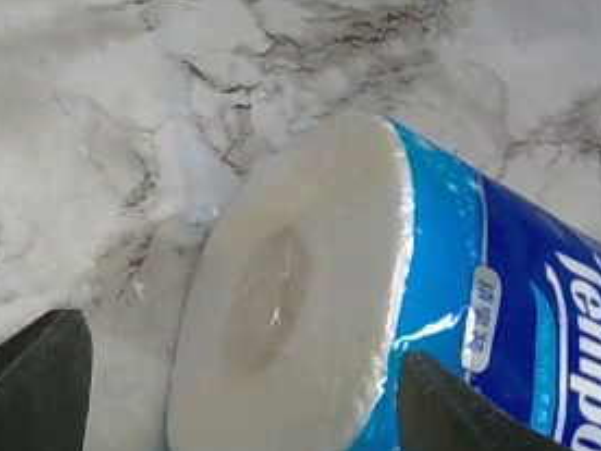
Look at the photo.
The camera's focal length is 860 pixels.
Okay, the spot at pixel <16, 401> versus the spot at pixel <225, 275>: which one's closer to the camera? the spot at pixel <16, 401>
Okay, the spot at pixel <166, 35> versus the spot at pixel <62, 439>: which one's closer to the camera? the spot at pixel <62, 439>
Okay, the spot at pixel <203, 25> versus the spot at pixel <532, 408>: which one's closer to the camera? the spot at pixel <532, 408>
